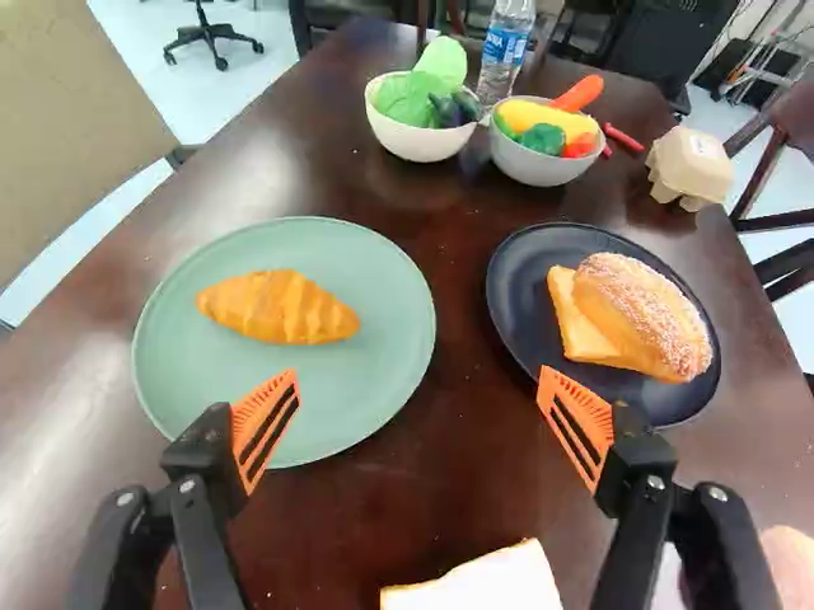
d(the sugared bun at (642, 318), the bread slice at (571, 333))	6.0 cm
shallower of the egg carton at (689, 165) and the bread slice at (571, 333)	The bread slice
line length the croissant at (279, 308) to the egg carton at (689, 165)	57.7 cm
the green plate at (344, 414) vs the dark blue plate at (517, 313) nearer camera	The green plate
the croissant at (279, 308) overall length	13.2 cm
